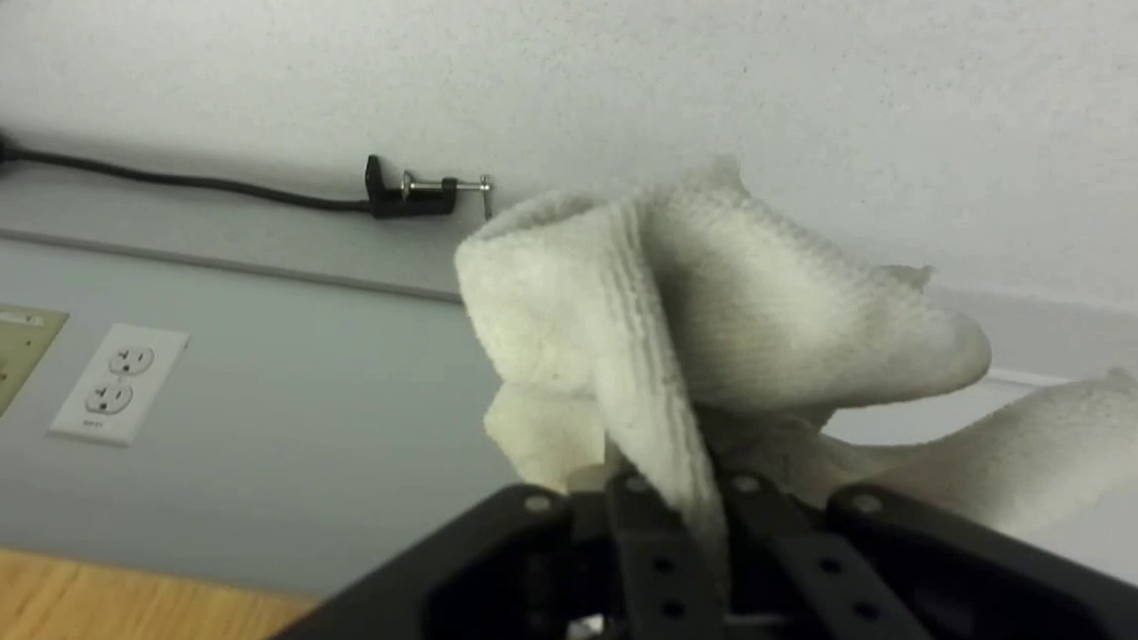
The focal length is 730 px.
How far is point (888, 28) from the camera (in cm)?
53.1
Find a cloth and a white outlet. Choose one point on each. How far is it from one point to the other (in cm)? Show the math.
Cloth: pixel (687, 326), depth ≈ 14.4 cm
White outlet: pixel (107, 403), depth ≈ 60.6 cm
Offset across the image ≈ 37.3 cm
Depth offset = 60.6 - 14.4 = 46.2 cm
Straight-line distance = √(offset across the image² + depth offset²) = √(37.3² + 46.2²) = 59.4 cm
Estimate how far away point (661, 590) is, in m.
0.092
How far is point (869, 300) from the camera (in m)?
0.131
